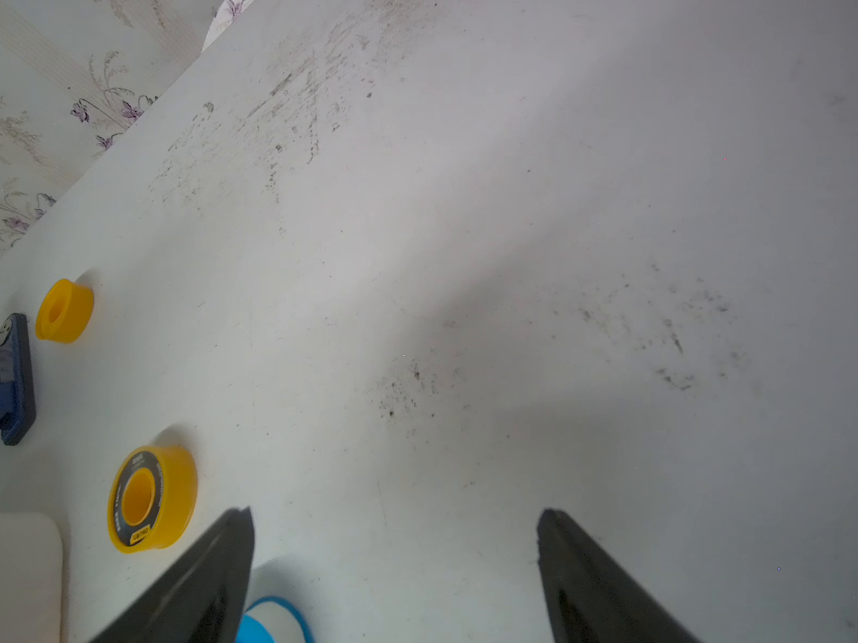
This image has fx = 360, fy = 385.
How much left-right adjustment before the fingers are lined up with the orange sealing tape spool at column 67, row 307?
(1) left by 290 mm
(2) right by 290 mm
1
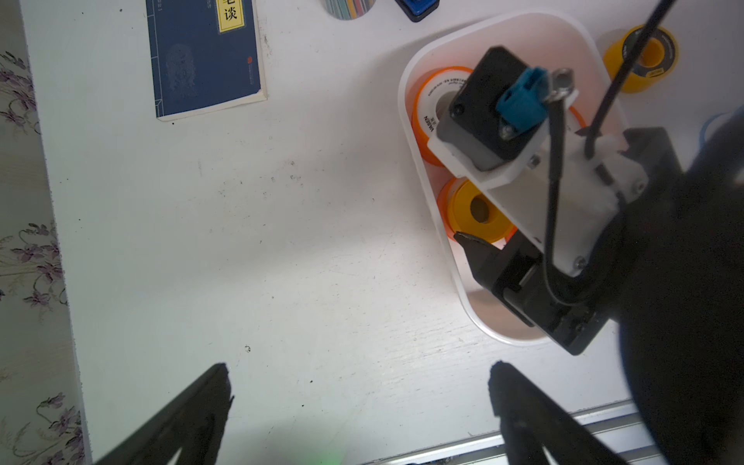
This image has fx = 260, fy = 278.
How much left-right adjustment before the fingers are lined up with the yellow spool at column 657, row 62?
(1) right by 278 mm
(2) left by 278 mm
1
